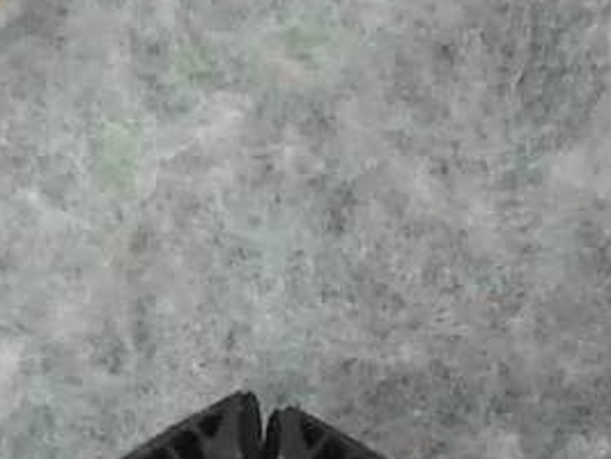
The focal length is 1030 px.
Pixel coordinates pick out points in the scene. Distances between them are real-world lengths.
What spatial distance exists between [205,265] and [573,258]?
0.049 meters

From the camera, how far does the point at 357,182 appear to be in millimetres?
138

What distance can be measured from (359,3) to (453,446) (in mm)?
61

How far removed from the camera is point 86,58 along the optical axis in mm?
138

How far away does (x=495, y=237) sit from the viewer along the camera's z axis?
138mm

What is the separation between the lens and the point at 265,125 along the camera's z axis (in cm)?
13.8

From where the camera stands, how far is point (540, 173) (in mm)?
139

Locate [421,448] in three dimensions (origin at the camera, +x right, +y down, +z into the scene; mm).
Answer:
(15, 29, 134)

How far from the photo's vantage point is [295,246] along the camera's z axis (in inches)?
5.38

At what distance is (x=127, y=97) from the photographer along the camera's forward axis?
13.8 cm

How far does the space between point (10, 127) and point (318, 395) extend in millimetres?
53

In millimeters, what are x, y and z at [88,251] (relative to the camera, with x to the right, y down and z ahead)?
(-28, 3, 135)

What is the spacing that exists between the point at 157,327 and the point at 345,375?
1.00 inches

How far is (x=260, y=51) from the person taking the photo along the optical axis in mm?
139

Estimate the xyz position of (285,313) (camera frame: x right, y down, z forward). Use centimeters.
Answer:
(-0.3, 1.1, 13.5)

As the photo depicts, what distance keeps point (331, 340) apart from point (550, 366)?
29mm

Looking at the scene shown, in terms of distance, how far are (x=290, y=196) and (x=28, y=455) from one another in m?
0.047

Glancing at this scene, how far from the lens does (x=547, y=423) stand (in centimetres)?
13.6
